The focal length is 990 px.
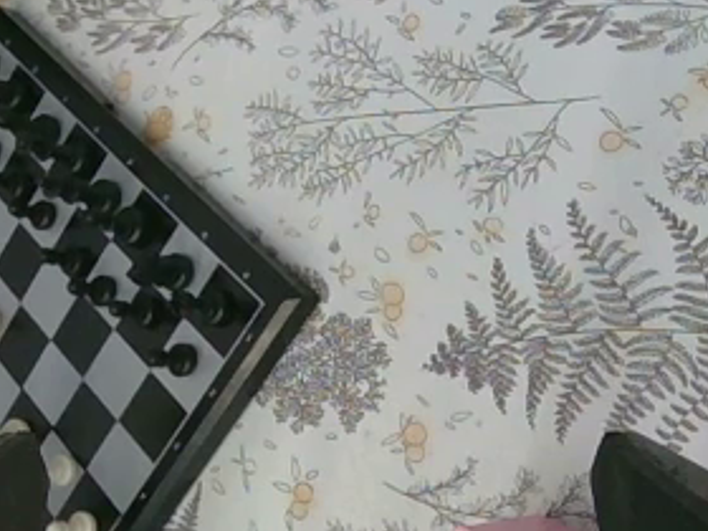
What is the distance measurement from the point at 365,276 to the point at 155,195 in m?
0.117

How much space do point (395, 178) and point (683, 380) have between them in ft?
0.482

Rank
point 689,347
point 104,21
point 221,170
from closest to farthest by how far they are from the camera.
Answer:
point 689,347 → point 221,170 → point 104,21

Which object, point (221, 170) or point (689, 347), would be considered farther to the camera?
point (221, 170)

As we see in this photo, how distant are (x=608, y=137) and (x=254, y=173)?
16.7 centimetres

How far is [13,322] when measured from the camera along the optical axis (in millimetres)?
517

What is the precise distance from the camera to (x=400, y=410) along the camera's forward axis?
0.411 meters

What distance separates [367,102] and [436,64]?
0.116 ft

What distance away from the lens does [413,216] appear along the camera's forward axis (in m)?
0.421

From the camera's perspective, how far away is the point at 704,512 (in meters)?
0.108

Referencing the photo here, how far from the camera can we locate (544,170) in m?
0.394

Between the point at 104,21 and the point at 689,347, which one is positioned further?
the point at 104,21

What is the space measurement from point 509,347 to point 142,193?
7.83 inches

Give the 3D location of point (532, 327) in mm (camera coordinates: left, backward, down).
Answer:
(-69, -387, 25)

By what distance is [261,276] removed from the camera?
43.8 centimetres

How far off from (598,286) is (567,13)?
10.9cm

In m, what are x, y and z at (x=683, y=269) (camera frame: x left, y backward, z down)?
(-0.119, -0.361, 0.002)

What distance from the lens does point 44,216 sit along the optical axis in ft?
1.672

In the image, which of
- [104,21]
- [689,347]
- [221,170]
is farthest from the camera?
[104,21]

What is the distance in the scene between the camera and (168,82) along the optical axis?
1.658 ft

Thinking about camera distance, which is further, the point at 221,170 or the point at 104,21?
the point at 104,21

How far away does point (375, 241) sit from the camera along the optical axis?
42.9 cm

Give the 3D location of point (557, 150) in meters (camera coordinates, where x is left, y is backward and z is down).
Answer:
(-0.079, -0.392, -0.044)
